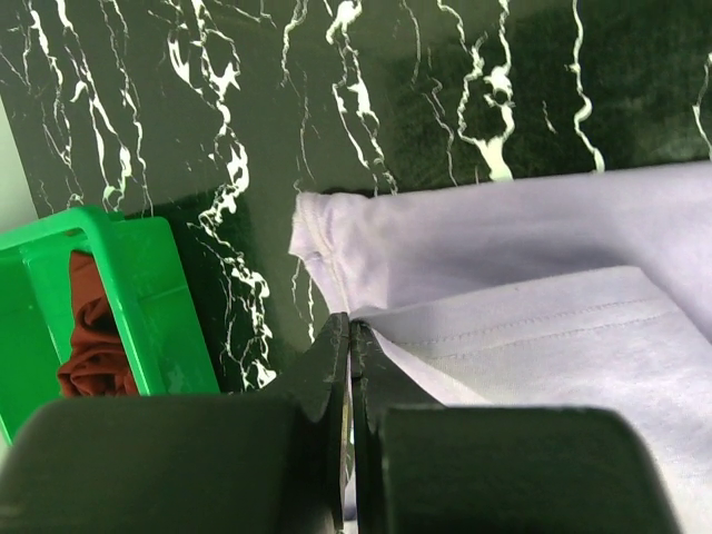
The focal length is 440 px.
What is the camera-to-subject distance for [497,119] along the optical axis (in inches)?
7.31

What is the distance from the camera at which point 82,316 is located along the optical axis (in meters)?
0.292

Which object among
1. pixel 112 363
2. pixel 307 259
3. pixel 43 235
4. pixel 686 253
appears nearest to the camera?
pixel 686 253

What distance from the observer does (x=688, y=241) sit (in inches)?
6.40

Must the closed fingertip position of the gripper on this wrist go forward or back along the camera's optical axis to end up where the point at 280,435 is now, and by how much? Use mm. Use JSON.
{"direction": "back", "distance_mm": 114}

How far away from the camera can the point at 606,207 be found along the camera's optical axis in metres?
0.173

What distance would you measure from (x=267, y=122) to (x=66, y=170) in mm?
210

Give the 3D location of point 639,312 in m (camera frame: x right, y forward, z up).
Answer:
(0.112, 0.170, -0.016)

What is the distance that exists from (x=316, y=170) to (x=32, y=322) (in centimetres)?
35.2

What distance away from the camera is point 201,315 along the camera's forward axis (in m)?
0.312

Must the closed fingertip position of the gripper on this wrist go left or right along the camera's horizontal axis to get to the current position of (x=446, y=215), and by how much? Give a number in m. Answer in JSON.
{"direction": "right", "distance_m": 0.044}

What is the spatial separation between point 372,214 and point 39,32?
0.296 m

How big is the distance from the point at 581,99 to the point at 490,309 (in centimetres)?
9.1

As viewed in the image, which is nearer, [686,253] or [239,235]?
[686,253]

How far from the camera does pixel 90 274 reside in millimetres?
339

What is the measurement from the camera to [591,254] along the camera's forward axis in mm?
179

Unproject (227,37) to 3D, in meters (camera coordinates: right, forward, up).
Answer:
(-0.072, 0.239, 0.130)

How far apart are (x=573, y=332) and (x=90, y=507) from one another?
0.180 metres

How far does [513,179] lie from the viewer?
0.620 feet

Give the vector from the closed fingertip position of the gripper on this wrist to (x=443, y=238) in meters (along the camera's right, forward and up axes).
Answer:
(0.043, 0.058, 0.035)

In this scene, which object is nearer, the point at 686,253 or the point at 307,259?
the point at 686,253

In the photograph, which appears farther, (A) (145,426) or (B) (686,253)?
(B) (686,253)

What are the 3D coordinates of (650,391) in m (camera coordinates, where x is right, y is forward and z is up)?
(0.118, 0.173, -0.048)

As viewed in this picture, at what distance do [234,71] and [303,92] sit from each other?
0.049 meters

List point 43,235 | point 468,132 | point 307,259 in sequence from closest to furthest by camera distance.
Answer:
point 468,132 < point 307,259 < point 43,235

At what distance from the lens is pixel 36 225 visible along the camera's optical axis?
10.62 inches

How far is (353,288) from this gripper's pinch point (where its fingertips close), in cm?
8.5
